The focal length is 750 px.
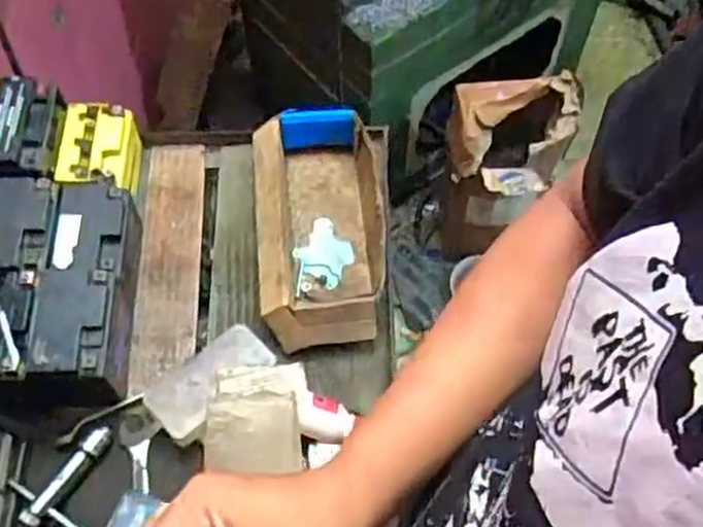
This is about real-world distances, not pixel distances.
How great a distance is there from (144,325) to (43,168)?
198 mm

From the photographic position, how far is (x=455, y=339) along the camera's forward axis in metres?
0.446

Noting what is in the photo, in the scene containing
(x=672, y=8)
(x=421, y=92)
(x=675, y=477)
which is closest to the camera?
(x=675, y=477)

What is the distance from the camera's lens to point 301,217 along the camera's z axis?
87.9 centimetres

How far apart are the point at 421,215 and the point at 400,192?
0.073 meters

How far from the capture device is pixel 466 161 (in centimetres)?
134.6

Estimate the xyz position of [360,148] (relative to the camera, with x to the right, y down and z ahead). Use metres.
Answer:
(0.010, -0.132, 0.856)

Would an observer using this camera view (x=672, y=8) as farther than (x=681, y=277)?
Yes

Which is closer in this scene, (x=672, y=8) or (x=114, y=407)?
(x=114, y=407)

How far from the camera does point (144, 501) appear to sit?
69.4cm

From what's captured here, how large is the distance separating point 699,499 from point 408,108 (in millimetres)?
1339

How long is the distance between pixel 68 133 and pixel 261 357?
0.334m

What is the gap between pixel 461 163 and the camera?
4.404ft

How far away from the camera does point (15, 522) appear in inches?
26.85

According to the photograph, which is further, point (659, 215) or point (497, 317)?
point (497, 317)

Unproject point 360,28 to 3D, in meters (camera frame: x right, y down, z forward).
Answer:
(0.015, -0.408, 1.293)

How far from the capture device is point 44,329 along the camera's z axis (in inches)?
27.42

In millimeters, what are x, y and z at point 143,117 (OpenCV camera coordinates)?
(-457, -321, 1642)

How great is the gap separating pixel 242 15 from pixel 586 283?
1474 mm

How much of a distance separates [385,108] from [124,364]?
34.42 inches

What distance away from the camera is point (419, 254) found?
161.5 cm

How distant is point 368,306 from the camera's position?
778 mm

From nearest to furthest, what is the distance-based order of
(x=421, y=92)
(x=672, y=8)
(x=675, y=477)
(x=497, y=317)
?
(x=675, y=477) → (x=497, y=317) → (x=421, y=92) → (x=672, y=8)
